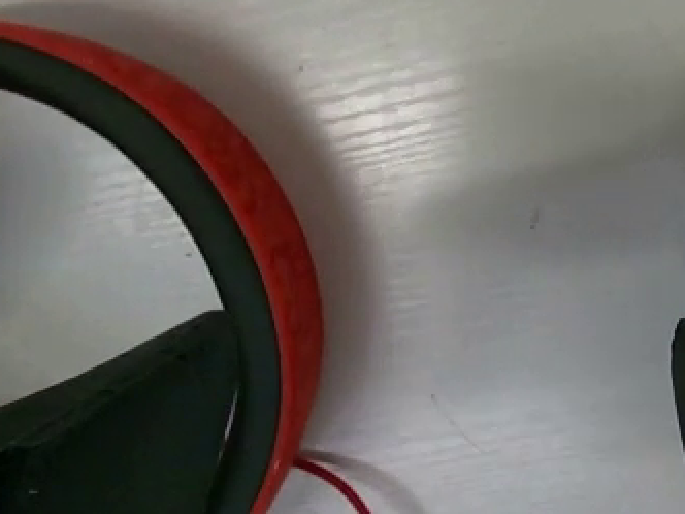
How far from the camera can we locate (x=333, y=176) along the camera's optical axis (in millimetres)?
215

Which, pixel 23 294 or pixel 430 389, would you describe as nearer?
pixel 430 389

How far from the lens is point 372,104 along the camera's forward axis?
0.207 m

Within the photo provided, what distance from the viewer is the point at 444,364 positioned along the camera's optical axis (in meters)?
0.219

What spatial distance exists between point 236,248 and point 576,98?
0.088 meters

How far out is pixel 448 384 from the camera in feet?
0.721

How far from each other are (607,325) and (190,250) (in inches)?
4.55

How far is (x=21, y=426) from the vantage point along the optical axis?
3.86 inches

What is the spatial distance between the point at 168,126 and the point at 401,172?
0.058 m

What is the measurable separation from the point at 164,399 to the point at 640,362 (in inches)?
5.07

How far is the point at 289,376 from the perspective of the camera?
194mm

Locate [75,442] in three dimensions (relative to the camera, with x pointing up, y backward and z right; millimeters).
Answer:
(-21, -98, -30)

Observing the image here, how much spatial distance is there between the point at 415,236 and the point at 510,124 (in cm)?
3.8

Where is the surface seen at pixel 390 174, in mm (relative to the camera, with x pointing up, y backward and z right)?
(21, -210, 13)

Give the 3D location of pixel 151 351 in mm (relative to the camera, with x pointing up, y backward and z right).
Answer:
(-14, -126, -28)

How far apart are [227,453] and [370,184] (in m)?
0.075

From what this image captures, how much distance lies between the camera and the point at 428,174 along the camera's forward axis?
0.207 m

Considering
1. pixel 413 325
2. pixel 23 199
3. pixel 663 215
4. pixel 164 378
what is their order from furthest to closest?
pixel 23 199 → pixel 413 325 → pixel 663 215 → pixel 164 378

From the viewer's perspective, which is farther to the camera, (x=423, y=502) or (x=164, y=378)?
(x=423, y=502)

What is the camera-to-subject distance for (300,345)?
0.198 meters

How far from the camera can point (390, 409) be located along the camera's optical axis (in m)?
0.227

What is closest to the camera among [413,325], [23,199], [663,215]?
[663,215]

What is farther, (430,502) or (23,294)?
(23,294)
